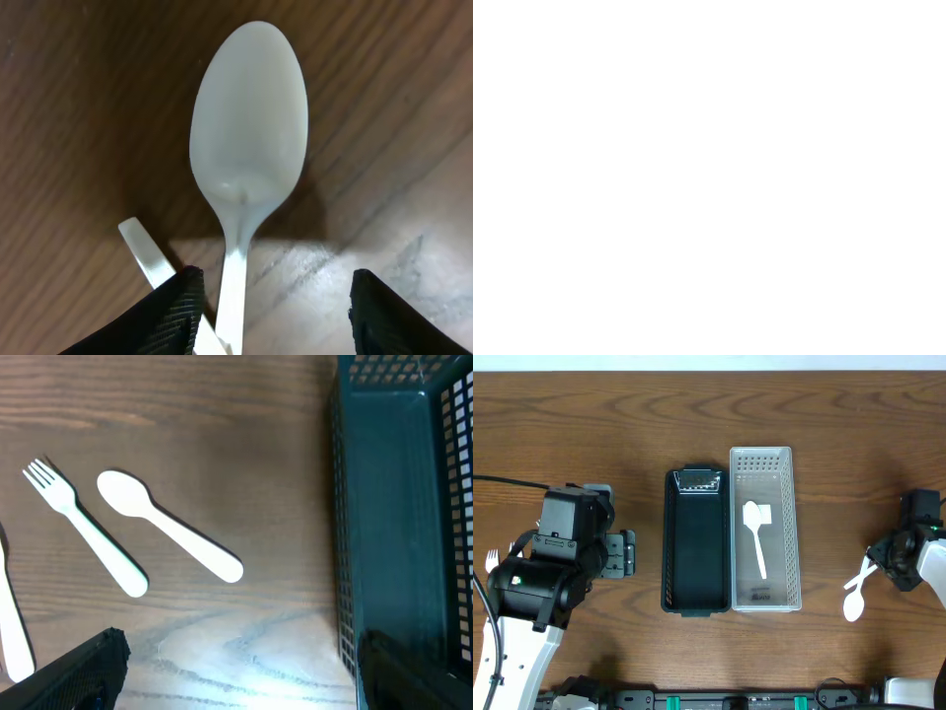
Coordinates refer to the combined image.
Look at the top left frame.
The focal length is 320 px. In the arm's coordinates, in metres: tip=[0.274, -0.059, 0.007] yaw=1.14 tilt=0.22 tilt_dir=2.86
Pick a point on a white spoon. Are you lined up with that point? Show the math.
White spoon: at (249, 117)
Where the gripper would land: (277, 260)
Offset right in the picture ≈ -0.010 m
Offset up in the picture ≈ 0.050 m
Picture right, in the arm's axes = (cos(yaw), sin(yaw)) = (cos(1.14), sin(1.14)) = (0.418, 0.909)
Picture up, in the arm's axes = (-sin(yaw), cos(yaw)) = (-0.909, 0.418)
Move = offset right × picture right + offset up × picture up = -0.010 × (0.418, 0.909) + 0.050 × (-0.909, 0.418) = (-0.050, 0.012) m
Target = tip + move = (0.274, -0.059) + (-0.050, 0.012) = (0.224, -0.047) m
Distance to move = √((-0.050)² + 0.012²) = 0.051 m
Lined up (within 0.02 m)? 0.051 ≥ 0.02, so no
